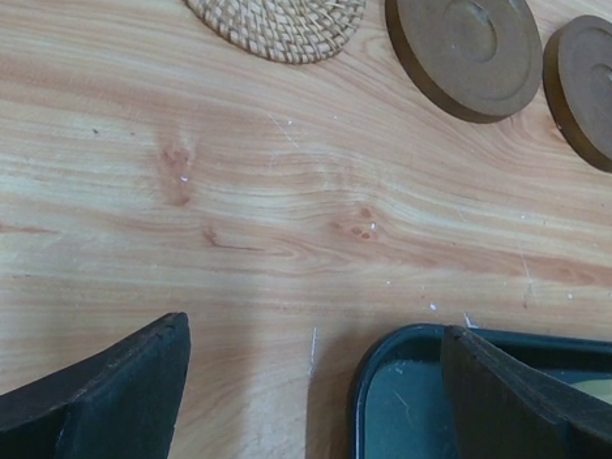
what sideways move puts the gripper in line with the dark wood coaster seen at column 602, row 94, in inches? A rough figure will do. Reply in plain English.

The arm's lateral step to align the jaws with the dark wood coaster seen at column 602, row 94 is 7 inches to the right.

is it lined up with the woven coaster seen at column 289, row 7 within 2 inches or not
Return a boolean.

true

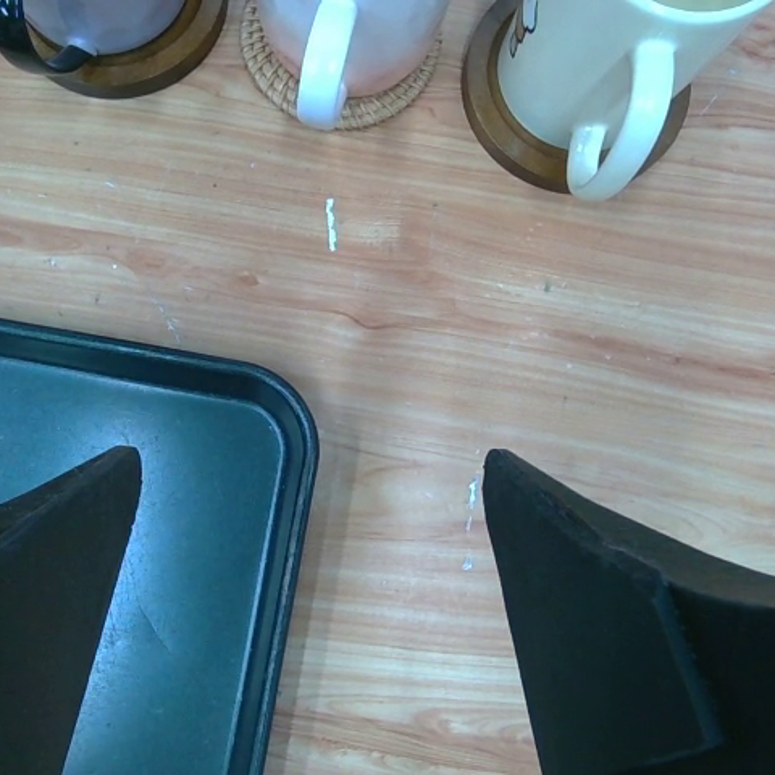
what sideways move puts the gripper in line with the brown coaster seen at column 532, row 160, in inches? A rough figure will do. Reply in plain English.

The arm's lateral step to align the jaws with the brown coaster seen at column 532, row 160 is 4 inches to the right.

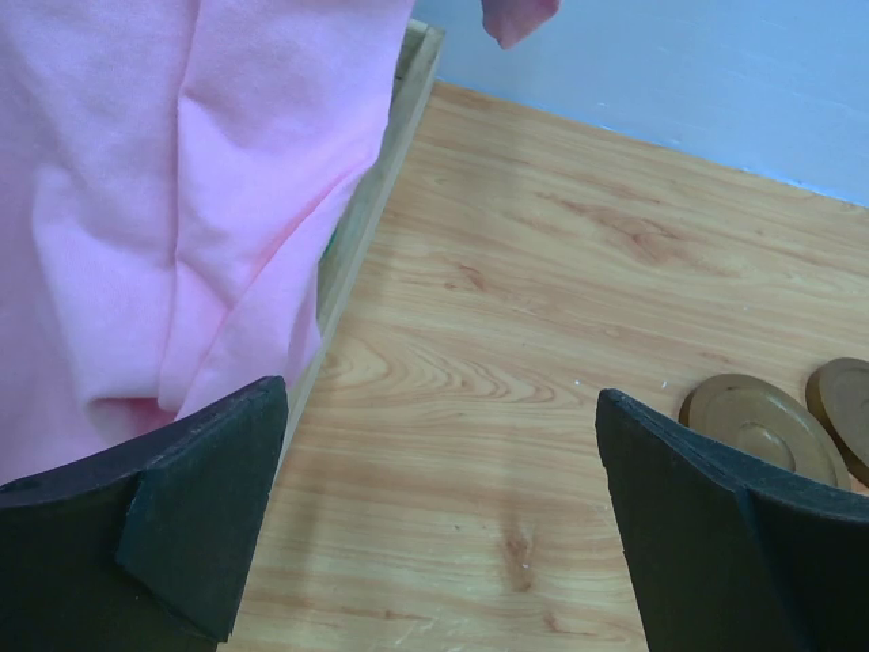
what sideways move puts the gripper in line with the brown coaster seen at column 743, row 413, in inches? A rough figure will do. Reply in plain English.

The arm's lateral step to align the jaws with the brown coaster seen at column 743, row 413 is 8 inches to the right.

